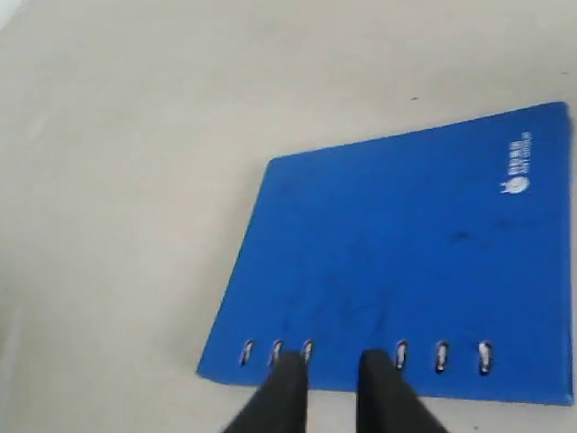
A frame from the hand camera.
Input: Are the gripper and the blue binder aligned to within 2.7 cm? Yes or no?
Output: no
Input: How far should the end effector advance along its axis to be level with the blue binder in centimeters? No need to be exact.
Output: 15
